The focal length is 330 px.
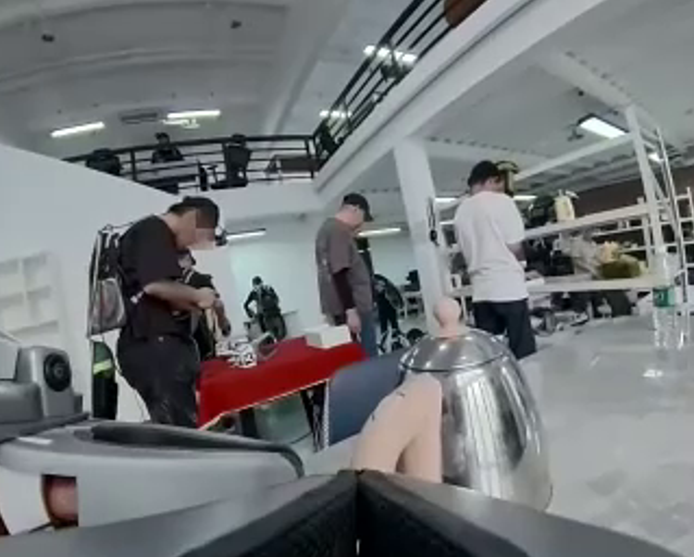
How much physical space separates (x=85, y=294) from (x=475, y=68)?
12.908 feet

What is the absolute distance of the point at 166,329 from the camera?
1228 mm

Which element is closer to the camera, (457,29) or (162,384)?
(162,384)

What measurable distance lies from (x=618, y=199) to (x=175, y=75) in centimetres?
890.0

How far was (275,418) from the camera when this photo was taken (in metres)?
2.724

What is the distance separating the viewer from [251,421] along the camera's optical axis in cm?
144.3

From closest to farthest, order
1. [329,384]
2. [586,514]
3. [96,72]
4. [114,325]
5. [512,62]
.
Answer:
1. [586,514]
2. [329,384]
3. [114,325]
4. [512,62]
5. [96,72]

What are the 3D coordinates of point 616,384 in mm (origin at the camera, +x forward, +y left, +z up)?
(508, -526, -196)

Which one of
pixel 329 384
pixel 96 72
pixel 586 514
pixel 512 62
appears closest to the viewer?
pixel 586 514

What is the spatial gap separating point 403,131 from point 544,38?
63.95 inches

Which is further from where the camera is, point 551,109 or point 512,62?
point 551,109

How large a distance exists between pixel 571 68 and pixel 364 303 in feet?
8.687

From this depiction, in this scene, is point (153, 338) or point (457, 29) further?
point (457, 29)

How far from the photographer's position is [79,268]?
271.4cm

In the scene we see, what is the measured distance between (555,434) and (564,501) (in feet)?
0.517

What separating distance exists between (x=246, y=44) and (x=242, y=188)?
3.086 meters

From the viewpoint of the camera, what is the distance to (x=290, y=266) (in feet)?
18.303

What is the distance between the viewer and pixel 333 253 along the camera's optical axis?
2227mm

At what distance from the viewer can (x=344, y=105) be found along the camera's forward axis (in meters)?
4.518

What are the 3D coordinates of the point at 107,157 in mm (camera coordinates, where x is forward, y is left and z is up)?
(4277, 3604, 1883)

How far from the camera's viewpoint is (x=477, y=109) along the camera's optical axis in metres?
3.226

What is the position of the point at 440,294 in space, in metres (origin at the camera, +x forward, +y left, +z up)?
(3.210, -0.937, -0.157)

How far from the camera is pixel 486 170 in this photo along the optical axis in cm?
175.9
